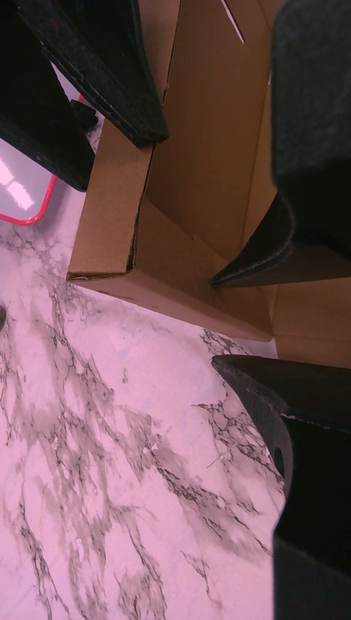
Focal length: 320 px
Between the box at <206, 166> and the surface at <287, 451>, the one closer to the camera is the surface at <287, 451>.
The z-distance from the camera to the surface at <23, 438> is 322 mm.
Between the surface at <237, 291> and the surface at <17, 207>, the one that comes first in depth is the surface at <237, 291>.
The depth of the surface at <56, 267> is 365 mm.
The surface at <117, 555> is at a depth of 225 mm.
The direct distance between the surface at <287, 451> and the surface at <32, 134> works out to 125 mm.
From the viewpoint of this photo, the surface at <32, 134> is 111 mm away.
